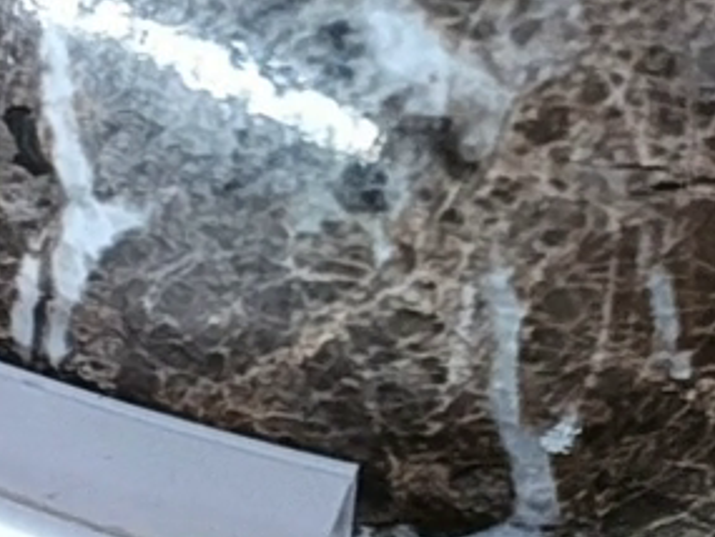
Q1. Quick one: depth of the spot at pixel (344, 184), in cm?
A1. Around 8.5 cm.

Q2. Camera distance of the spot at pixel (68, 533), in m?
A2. Around 0.087 m.

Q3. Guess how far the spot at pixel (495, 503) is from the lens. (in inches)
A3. Around 4.0 in.

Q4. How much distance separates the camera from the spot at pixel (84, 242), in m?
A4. Around 0.098 m.

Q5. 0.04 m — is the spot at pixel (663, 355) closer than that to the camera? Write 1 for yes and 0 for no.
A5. 0

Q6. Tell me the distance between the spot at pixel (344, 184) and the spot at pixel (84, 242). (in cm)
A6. Around 3.4 cm.

